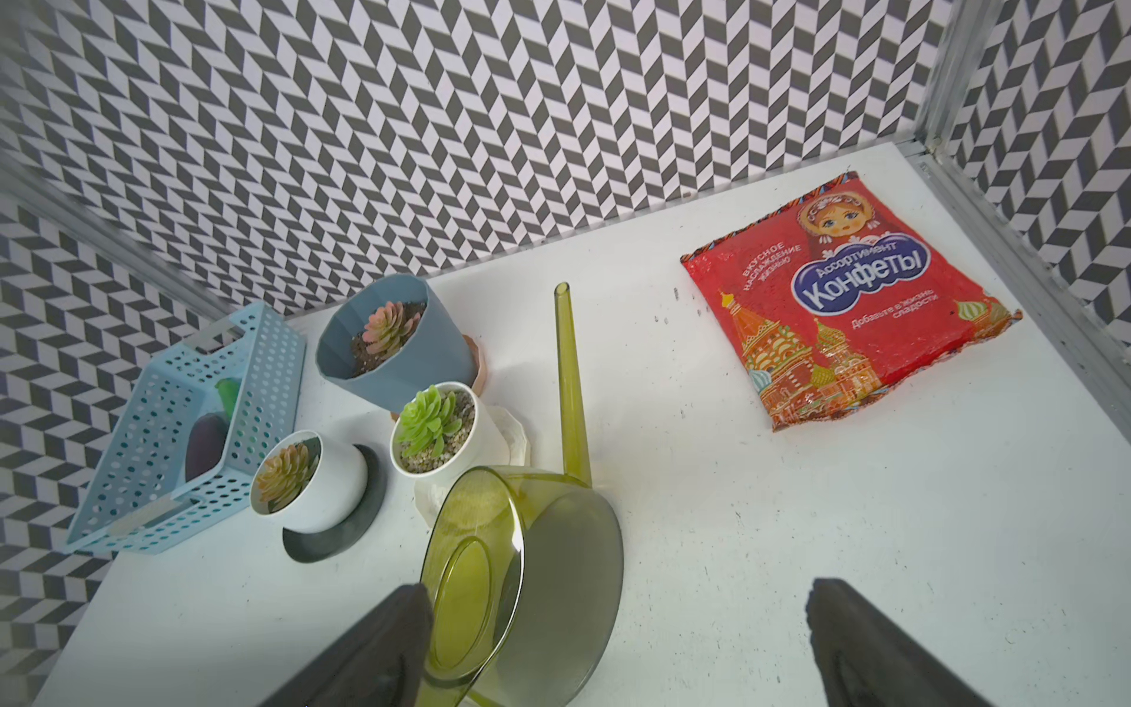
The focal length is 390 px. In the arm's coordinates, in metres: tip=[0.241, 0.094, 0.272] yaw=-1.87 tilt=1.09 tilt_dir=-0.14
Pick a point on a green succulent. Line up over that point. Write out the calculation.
Green succulent: pixel (428, 422)
Spot straight below the gripper: (699, 644)
Error right in the picture ~ -0.213 m
Error up in the picture ~ 0.156 m
Picture right, in the arm's axes = (cos(yaw), sin(yaw)) = (cos(-1.87), sin(-1.87)) = (-0.295, -0.956)
Picture up, in the arm's axes = (-sin(yaw), cos(yaw)) = (0.956, -0.295)
Move = error right * picture right + error up * picture up = -0.213 * (-0.295, -0.956) + 0.156 * (0.956, -0.295) = (0.212, 0.158) m
New position = tip + move = (0.241, 0.094) + (0.212, 0.158) = (0.453, 0.252) m
Length of the move = sqrt(0.212**2 + 0.158**2) = 0.264 m
Lined up before moving (within 0.02 m)? 0.264 >= 0.02, so no
